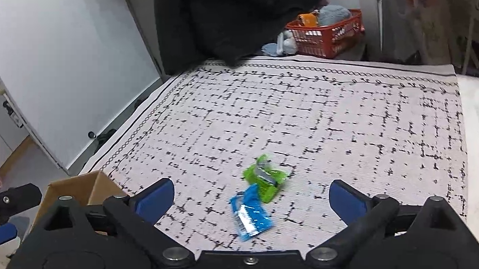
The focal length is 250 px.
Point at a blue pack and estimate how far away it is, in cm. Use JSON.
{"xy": [252, 218], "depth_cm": 28.7}
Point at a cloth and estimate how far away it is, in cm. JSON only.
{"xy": [210, 11], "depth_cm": 56.8}
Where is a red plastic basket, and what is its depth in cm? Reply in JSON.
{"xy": [327, 42], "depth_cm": 52.8}
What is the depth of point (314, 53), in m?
0.569
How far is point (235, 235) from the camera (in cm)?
29.0
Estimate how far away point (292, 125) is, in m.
0.412
